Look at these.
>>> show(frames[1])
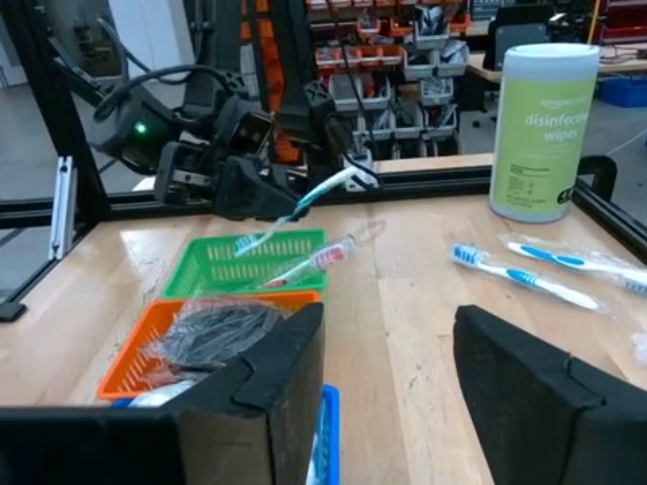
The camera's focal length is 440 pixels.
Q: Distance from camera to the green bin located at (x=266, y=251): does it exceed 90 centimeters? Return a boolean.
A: false
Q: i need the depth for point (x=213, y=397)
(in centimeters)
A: 6.1 centimeters
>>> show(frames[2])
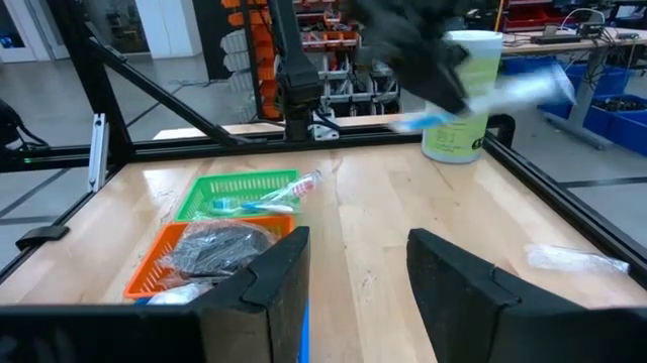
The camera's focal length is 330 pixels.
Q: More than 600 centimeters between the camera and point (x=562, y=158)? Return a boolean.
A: false
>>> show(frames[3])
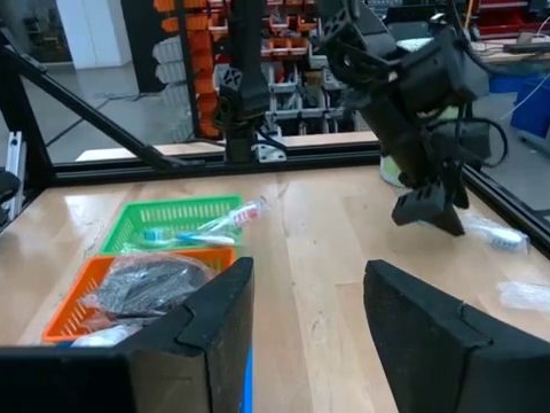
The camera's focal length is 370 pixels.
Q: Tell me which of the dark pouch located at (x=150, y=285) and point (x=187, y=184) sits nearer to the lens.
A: the dark pouch located at (x=150, y=285)
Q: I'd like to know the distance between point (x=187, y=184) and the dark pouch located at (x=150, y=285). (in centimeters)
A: 34.5 centimeters
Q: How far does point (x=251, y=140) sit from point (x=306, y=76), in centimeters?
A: 168.9 centimeters
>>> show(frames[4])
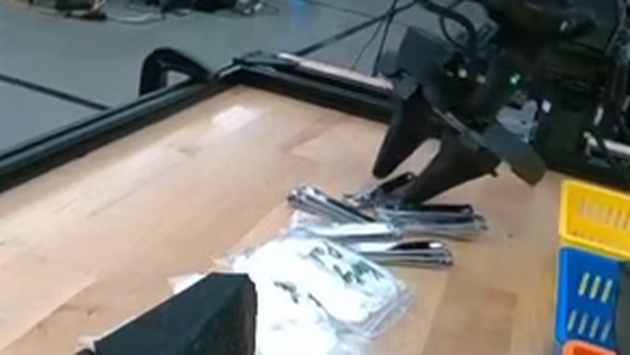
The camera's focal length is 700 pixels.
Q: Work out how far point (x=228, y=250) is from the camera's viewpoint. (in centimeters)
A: 48.8 centimeters
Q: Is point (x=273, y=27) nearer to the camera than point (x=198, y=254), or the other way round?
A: point (x=198, y=254)
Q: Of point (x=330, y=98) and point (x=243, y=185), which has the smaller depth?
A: point (x=243, y=185)
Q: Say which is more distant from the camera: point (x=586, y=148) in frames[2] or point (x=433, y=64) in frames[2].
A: point (x=586, y=148) in frames[2]
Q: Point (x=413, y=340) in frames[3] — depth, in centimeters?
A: 7.6 centimeters
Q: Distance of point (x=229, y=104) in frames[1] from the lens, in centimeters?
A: 42.7 centimeters
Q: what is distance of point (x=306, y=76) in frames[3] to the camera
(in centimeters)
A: 220.1 centimeters
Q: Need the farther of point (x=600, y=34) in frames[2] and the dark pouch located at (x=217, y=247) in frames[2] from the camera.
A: point (x=600, y=34) in frames[2]
